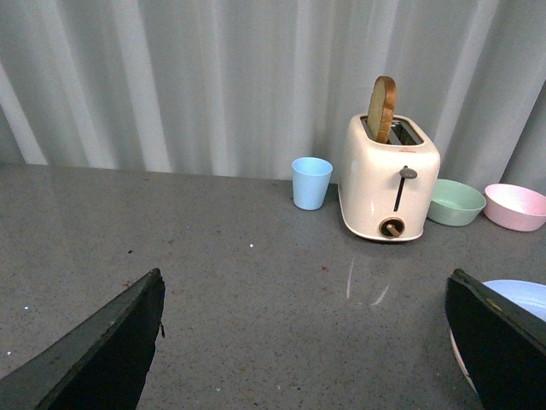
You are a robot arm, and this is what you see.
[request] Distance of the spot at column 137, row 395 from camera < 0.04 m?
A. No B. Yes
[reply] A
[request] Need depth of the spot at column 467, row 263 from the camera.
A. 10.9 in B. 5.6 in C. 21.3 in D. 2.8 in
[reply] C
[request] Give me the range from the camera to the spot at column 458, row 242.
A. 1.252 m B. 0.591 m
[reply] B
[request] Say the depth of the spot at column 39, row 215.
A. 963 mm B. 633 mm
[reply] B
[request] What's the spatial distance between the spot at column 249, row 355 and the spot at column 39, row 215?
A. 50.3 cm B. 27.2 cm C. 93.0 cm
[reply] A
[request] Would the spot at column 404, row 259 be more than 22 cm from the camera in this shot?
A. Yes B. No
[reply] A
